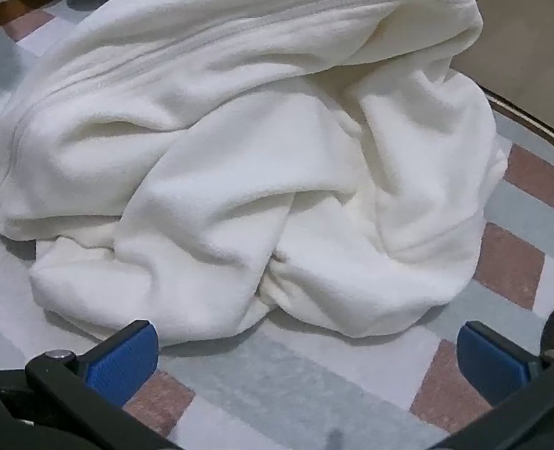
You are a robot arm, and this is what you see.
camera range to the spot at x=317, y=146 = 314 millimeters
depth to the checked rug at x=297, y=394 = 318 millimeters
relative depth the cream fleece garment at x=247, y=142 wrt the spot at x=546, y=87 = -160 millimeters
